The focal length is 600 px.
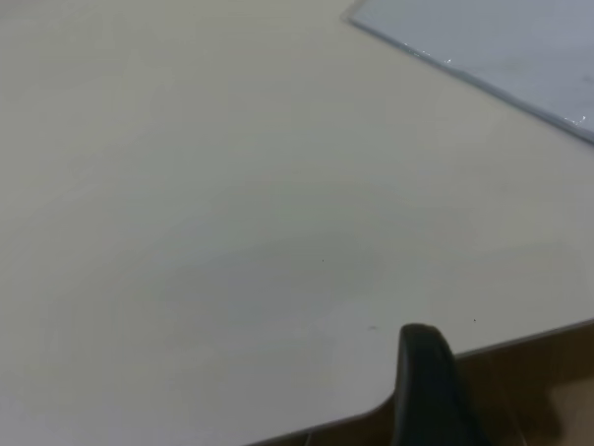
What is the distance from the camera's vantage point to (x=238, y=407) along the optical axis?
451mm

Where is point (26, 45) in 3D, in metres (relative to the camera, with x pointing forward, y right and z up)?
(0.635, -0.281, 0.184)

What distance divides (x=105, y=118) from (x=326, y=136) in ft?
0.70

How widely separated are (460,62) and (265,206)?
244 mm

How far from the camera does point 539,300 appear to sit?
1.560 ft

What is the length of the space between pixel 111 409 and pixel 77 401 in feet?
0.09

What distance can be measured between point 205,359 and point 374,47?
34.9 centimetres

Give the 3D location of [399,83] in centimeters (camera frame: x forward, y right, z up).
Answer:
(58.6, 9.9, 13.5)

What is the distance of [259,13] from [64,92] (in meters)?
0.21

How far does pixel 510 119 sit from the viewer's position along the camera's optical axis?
0.56m

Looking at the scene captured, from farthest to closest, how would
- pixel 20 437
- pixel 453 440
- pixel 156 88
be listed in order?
1. pixel 156 88
2. pixel 20 437
3. pixel 453 440

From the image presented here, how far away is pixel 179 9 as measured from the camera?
2.128ft

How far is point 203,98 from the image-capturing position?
591 mm

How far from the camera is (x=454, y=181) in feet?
1.74

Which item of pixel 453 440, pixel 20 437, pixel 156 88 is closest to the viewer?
pixel 453 440

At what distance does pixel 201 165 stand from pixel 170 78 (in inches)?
4.39

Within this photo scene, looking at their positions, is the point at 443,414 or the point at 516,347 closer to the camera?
the point at 443,414

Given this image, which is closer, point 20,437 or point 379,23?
point 20,437

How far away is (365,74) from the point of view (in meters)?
0.59

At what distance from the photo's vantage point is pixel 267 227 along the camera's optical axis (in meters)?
0.52

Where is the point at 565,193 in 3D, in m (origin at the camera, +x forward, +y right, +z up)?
(0.520, 0.230, 0.025)

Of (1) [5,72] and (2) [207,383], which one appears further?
(1) [5,72]

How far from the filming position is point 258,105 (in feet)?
1.92
